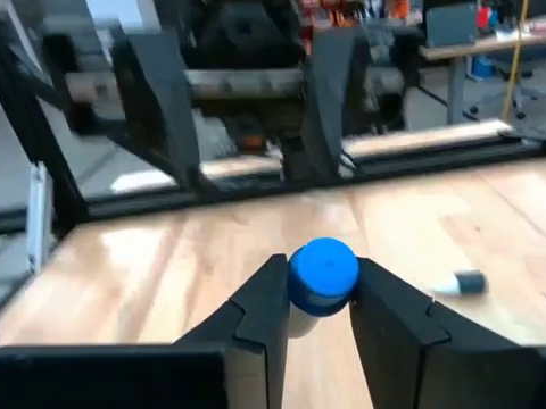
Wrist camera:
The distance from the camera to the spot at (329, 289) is 8.7 centimeters.
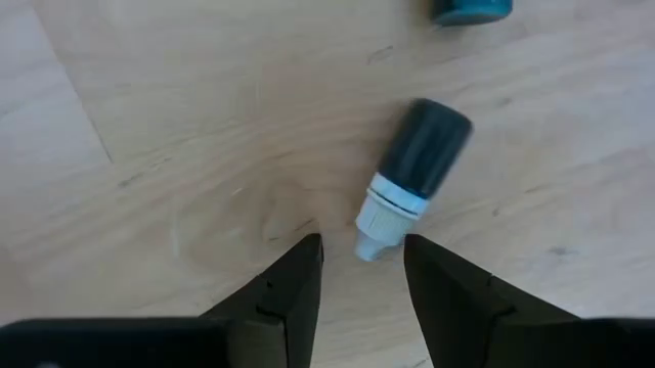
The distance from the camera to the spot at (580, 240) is 11.7 centimeters.
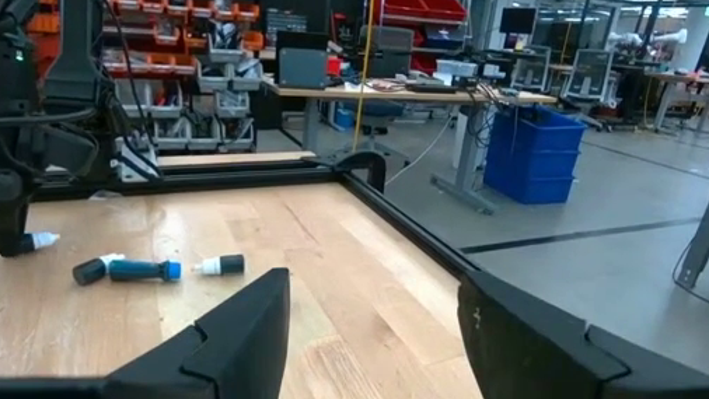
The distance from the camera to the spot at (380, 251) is 53.7 centimeters.
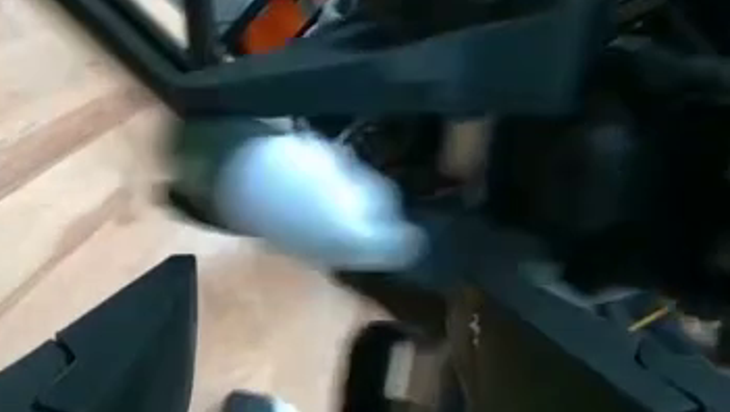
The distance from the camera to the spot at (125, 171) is 43.7 centimeters.
